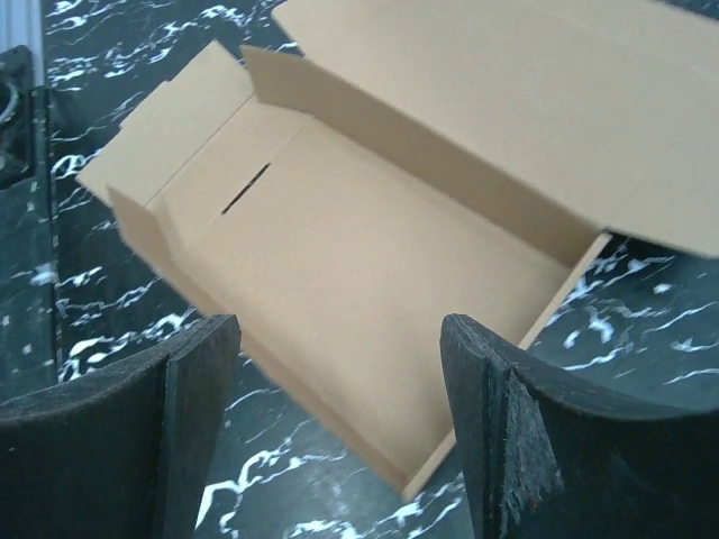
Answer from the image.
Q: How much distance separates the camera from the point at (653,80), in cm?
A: 29.6 centimetres
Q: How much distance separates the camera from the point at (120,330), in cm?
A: 36.0 centimetres
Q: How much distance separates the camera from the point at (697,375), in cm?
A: 26.5 centimetres
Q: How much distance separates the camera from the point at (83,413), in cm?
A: 6.6 centimetres
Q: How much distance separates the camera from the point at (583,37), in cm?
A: 31.8 centimetres
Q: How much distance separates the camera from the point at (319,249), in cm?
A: 34.8 centimetres
